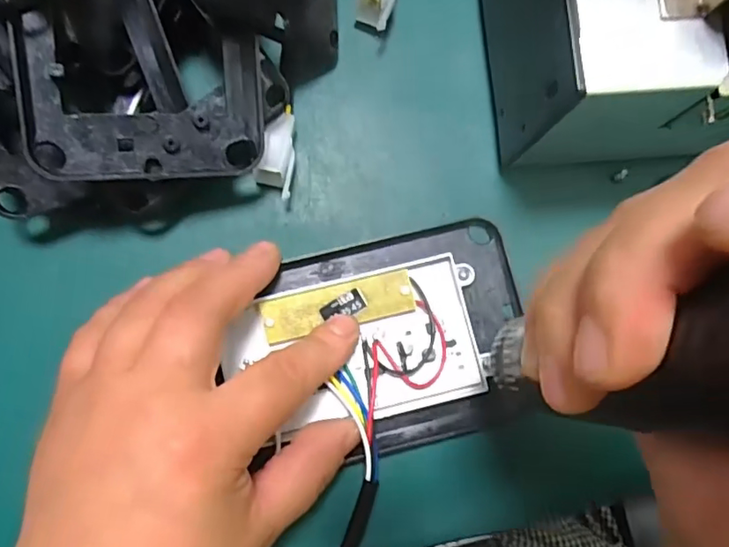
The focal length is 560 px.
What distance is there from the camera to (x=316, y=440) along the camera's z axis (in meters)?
0.219

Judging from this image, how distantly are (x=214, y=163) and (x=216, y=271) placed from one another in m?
0.045

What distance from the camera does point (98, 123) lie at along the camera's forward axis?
0.693ft

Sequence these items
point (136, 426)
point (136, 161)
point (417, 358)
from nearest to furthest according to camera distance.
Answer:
point (136, 426)
point (136, 161)
point (417, 358)

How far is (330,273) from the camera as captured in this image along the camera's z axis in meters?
0.247

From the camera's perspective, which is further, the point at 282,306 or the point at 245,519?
the point at 282,306

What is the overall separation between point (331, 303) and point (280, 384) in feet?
0.168

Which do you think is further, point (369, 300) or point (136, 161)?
point (369, 300)

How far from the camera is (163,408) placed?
0.180 metres

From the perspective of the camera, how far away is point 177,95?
233 millimetres

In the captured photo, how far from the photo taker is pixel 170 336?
19.6 centimetres

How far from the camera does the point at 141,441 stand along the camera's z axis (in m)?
0.174

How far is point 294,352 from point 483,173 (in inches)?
4.73

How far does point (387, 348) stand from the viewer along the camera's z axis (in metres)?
0.241

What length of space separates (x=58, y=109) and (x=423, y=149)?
0.151 m

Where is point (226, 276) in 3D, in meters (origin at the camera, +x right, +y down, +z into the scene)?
(-0.054, 0.001, 0.217)

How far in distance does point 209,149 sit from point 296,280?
0.066m

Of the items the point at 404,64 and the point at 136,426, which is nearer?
the point at 136,426

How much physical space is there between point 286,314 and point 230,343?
0.027 m

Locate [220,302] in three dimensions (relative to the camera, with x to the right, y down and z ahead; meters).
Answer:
(-0.053, 0.010, 0.204)

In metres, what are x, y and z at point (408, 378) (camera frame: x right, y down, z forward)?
(0.018, 0.044, 0.239)

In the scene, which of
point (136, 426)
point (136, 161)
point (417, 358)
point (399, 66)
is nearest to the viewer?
point (136, 426)

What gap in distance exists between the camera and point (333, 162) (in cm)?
25.6
